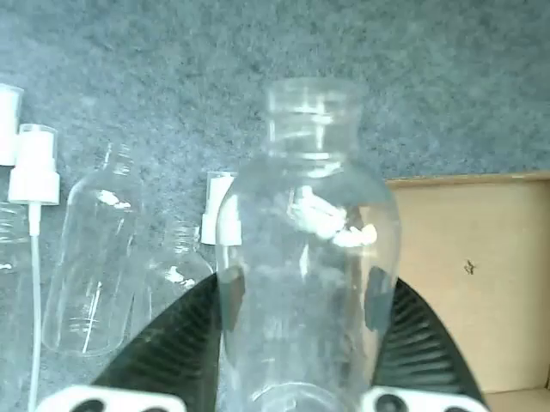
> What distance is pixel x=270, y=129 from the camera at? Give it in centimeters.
roughly 22.9 centimeters
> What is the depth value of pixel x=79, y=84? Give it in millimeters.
roughly 216 millimeters
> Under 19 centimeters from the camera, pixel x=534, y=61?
no
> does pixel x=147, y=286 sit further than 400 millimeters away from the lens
no
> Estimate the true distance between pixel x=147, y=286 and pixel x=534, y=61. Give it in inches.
roughly 10.8 inches
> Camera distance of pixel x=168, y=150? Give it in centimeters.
roughly 22.5 centimeters
